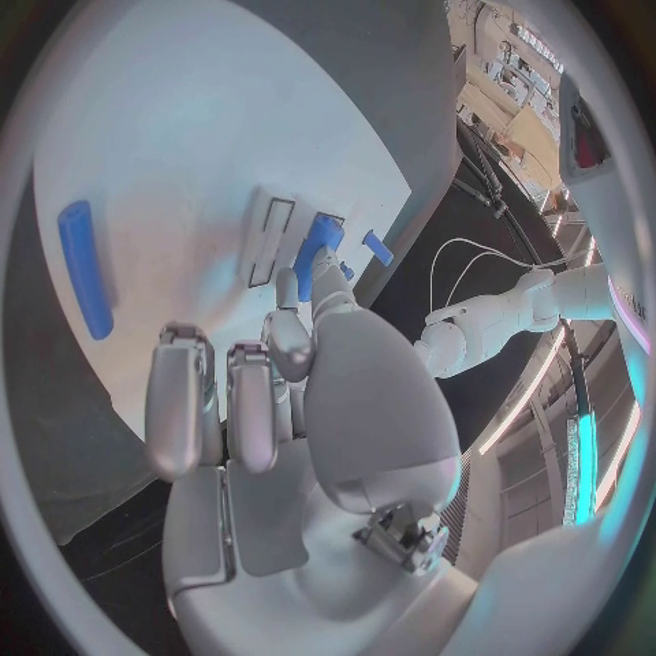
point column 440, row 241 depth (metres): 0.601
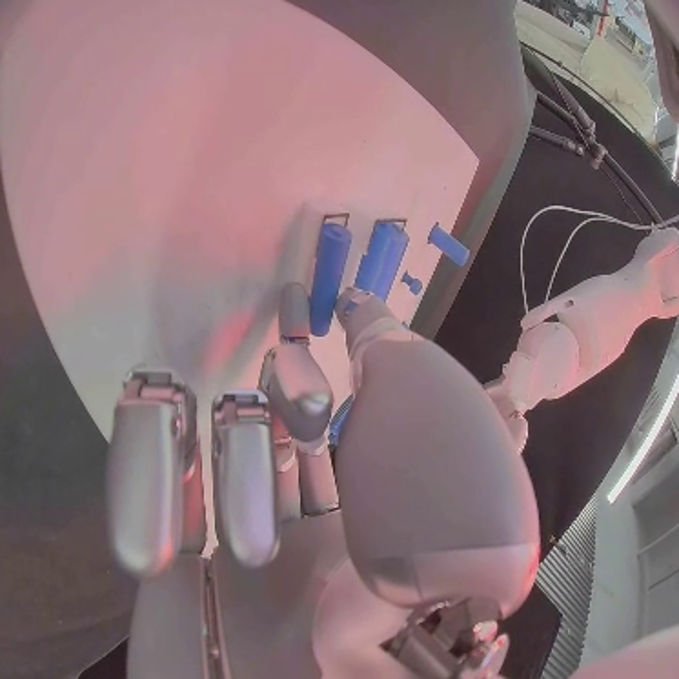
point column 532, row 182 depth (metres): 0.515
